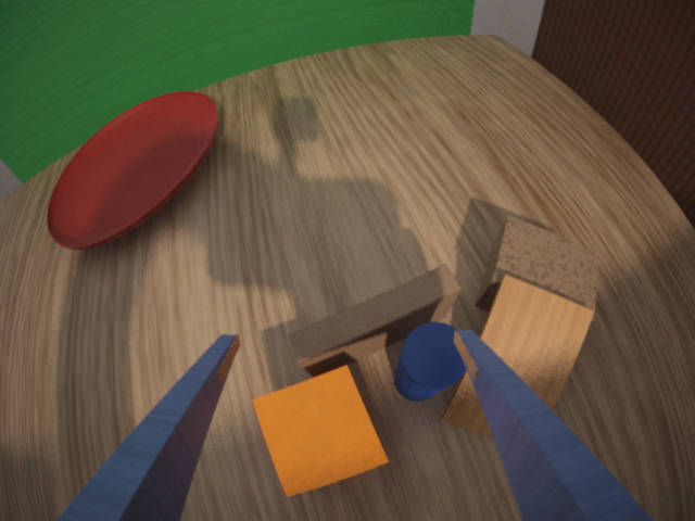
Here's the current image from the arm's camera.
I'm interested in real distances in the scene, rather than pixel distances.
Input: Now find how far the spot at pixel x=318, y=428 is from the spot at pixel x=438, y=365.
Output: 6.5 centimeters
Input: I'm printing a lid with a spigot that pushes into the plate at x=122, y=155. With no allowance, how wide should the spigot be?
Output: 24.9 centimeters
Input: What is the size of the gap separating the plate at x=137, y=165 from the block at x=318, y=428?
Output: 19.7 centimeters
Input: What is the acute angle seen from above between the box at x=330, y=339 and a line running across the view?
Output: 24°
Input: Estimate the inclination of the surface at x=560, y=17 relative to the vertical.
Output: 0°
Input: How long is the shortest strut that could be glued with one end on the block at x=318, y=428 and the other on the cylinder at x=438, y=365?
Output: 2.2 centimeters
